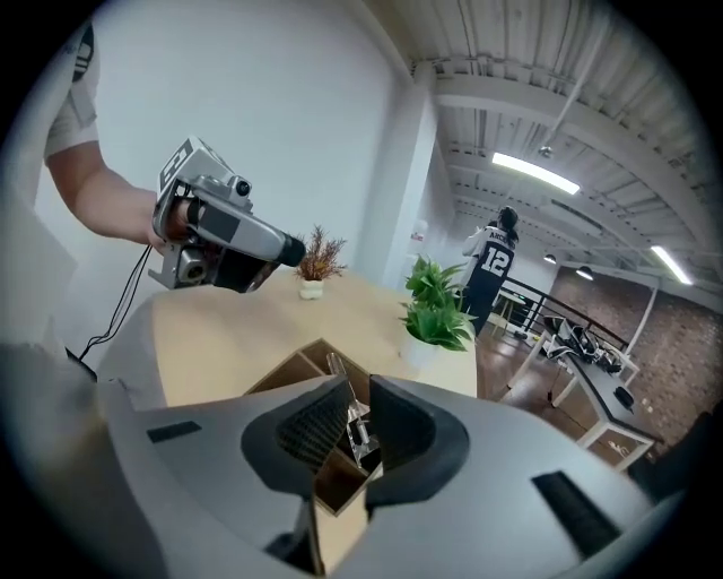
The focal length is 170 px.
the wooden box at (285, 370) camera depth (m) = 0.24
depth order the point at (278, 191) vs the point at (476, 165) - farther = point at (476, 165)
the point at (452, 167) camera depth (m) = 2.65
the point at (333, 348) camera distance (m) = 0.29
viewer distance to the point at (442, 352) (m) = 0.52
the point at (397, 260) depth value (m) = 1.74
